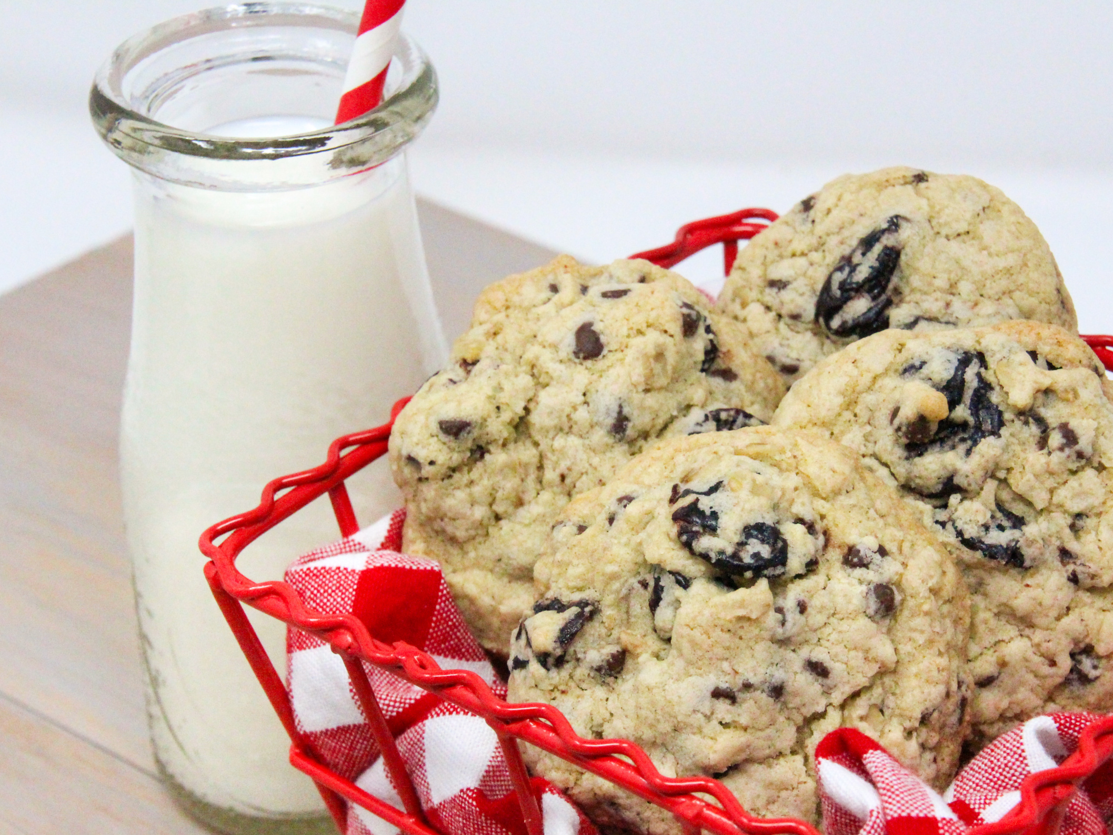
camera-to-stack of cookies distance: 364mm.
the milk depth: 435mm.
object width the milk: 54mm.
object length the milk: 139mm.
